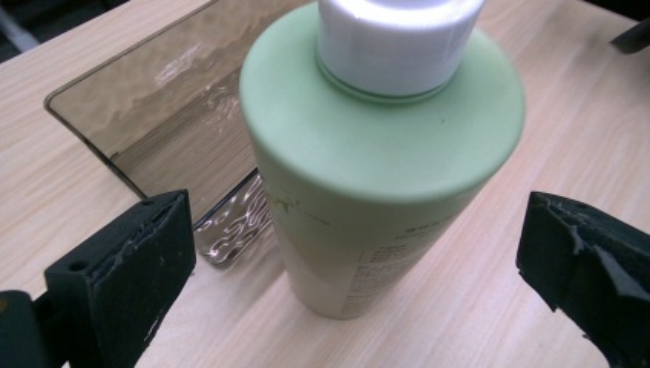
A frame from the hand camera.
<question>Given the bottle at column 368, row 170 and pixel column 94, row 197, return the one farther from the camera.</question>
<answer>pixel column 94, row 197</answer>
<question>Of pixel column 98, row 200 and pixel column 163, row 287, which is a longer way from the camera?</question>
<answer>pixel column 98, row 200</answer>
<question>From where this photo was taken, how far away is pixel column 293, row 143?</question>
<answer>0.079 m</answer>
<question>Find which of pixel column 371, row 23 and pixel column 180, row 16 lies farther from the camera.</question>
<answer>pixel column 180, row 16</answer>
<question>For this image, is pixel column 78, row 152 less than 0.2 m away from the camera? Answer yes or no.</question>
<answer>no</answer>
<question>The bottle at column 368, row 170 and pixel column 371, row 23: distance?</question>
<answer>0.031 m</answer>
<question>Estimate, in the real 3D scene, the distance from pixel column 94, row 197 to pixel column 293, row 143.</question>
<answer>0.268 m</answer>
